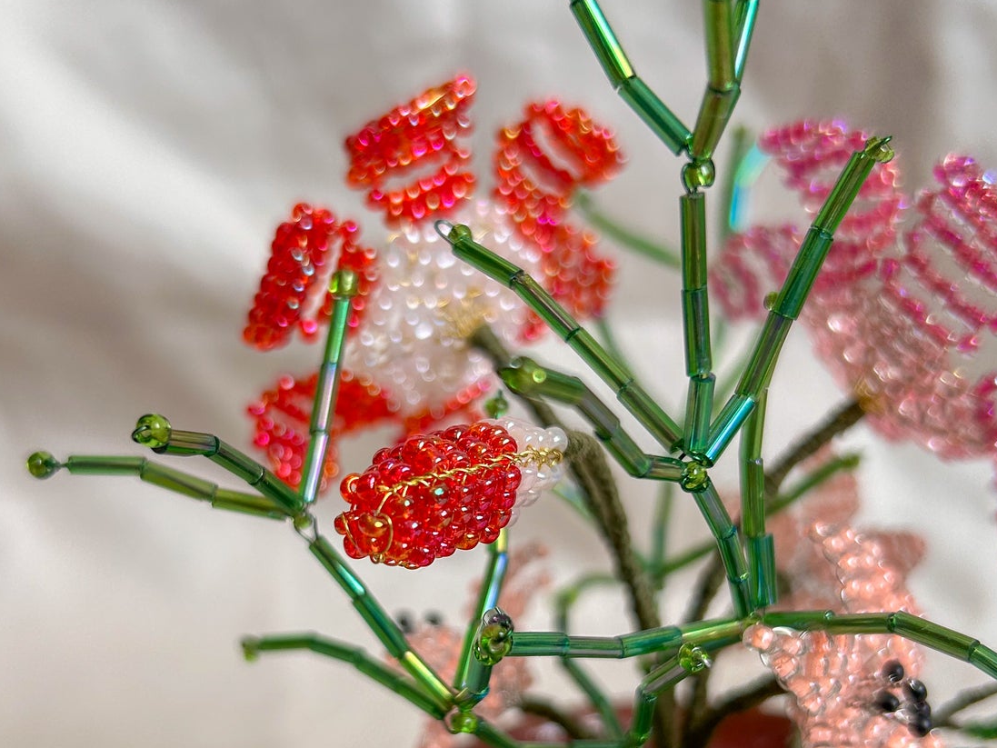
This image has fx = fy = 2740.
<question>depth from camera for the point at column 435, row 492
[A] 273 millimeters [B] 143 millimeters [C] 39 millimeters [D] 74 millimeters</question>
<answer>A</answer>
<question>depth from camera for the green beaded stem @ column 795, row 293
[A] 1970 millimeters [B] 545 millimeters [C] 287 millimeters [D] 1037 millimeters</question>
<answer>C</answer>
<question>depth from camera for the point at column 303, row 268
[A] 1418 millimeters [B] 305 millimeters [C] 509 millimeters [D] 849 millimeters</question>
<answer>B</answer>
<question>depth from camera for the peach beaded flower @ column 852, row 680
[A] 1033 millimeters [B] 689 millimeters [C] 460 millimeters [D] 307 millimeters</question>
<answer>D</answer>
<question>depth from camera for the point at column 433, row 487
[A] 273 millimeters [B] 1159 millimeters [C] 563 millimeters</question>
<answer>A</answer>
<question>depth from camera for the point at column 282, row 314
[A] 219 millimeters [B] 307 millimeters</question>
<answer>B</answer>
